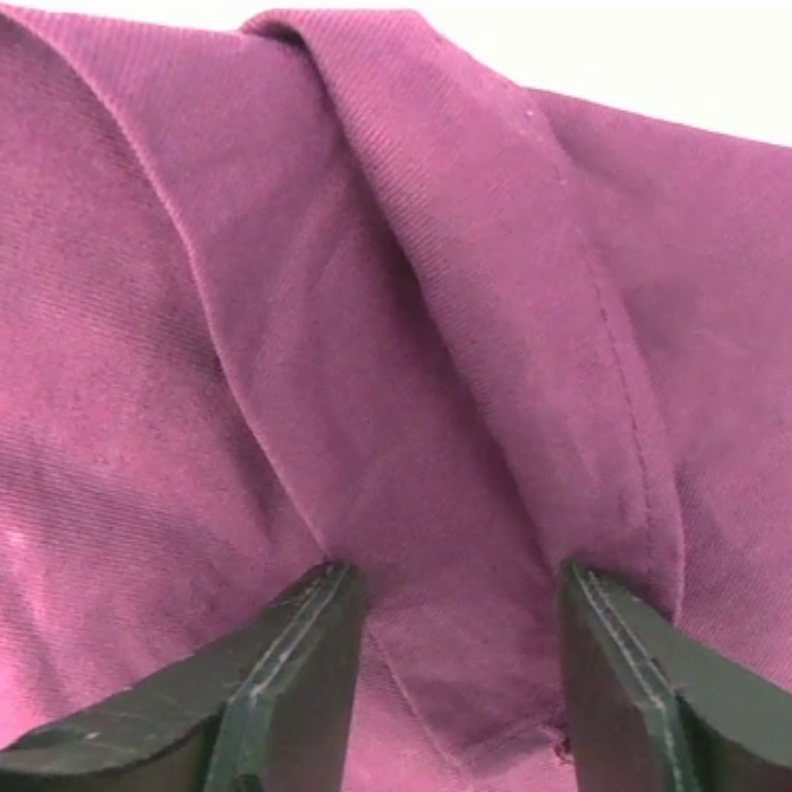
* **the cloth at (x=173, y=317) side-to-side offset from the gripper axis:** left by 5cm
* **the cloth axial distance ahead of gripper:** 3cm
